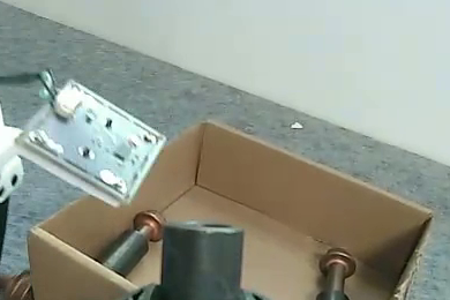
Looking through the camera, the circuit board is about 7 inches away.
